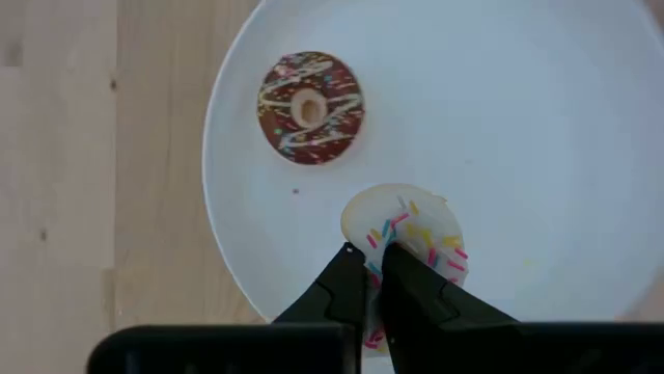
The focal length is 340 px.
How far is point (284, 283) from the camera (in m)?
0.144
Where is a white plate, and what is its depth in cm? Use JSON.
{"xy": [513, 86], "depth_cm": 14.8}
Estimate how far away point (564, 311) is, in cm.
14.2
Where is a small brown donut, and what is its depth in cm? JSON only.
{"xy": [309, 95], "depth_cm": 13.9}
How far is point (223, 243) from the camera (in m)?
0.140
